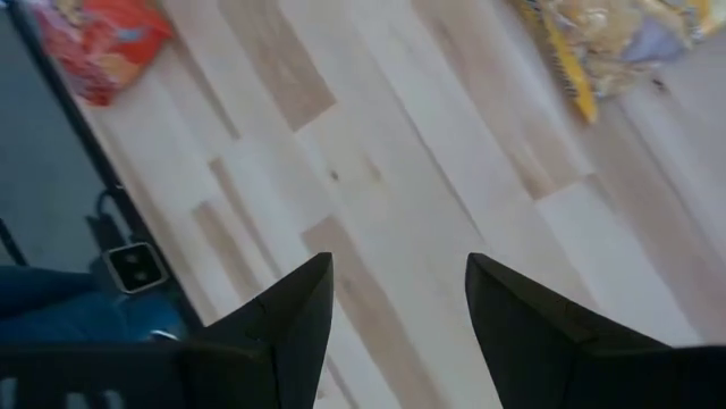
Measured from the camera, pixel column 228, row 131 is 33 centimetres away.
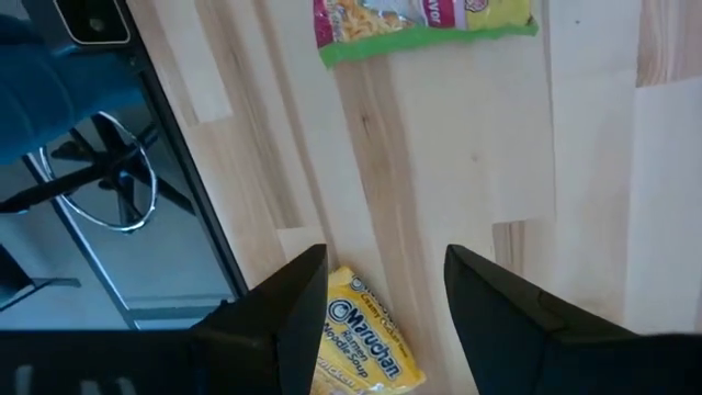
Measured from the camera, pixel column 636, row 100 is 21 centimetres away.
